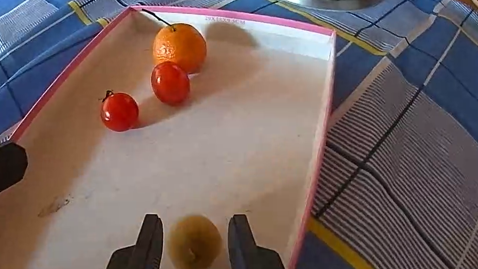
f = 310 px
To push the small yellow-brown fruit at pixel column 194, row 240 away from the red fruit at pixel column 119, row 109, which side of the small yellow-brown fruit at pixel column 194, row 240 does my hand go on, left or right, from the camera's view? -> Left
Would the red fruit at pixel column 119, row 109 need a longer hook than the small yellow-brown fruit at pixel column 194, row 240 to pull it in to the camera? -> Yes
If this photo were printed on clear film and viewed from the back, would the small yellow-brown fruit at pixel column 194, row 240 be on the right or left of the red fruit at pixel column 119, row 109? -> Left
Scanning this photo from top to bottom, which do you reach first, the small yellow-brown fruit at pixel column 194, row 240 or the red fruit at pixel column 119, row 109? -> The red fruit
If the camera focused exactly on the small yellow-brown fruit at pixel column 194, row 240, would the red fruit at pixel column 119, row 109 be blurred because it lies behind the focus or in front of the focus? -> Behind the focus
